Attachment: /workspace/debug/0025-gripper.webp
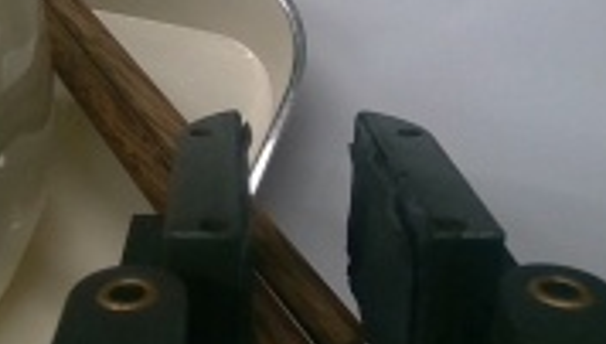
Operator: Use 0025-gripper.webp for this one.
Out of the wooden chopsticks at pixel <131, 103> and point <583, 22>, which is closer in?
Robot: The wooden chopsticks at pixel <131, 103> are the nearer one.
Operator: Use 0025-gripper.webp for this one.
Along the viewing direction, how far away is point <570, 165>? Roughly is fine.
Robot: Around 14 centimeters.
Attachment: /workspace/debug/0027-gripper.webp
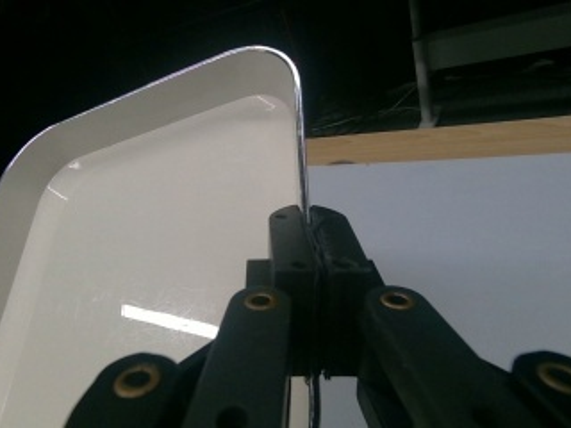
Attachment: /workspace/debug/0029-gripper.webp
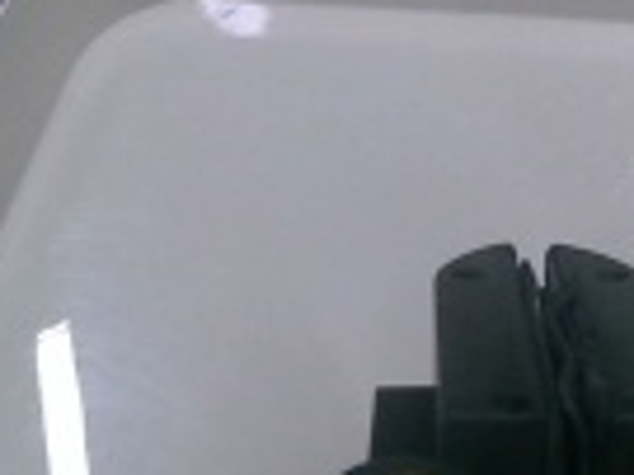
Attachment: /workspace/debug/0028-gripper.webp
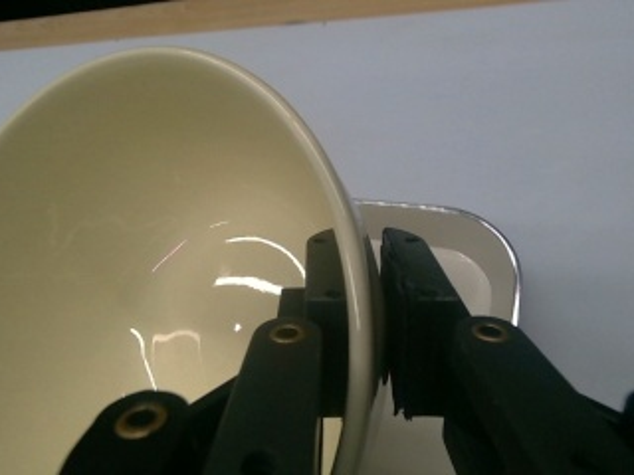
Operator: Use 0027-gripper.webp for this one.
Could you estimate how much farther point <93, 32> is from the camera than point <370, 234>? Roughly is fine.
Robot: Depth difference is 97 centimeters.
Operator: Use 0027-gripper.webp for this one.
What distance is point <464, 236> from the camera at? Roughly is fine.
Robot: It's roughly 28 centimeters from the lens.
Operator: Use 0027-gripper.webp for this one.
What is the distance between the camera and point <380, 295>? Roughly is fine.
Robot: Close to 7 centimeters.
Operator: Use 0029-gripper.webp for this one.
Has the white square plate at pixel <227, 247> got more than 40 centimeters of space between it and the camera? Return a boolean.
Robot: False
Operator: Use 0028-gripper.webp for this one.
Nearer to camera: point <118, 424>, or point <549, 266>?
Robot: Point <118, 424> is nearer.
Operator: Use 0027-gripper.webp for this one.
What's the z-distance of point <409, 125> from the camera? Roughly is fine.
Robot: About 171 centimeters.
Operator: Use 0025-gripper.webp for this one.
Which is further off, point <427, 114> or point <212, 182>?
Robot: Point <427, 114>, I'd say.
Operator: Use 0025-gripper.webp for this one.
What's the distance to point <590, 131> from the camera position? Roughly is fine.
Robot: Point <590, 131> sits about 15 centimeters away.
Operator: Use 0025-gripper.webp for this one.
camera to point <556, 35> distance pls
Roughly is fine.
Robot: 16 centimeters or so.
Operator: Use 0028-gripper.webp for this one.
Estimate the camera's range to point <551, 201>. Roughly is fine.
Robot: 18 centimeters, roughly.
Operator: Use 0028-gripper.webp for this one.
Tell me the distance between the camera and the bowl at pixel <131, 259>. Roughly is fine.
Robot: Close to 17 centimeters.
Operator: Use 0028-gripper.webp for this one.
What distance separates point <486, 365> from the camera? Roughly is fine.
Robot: I'd say 6 centimeters.
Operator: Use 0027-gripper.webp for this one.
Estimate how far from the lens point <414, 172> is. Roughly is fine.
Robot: 36 centimeters or so.
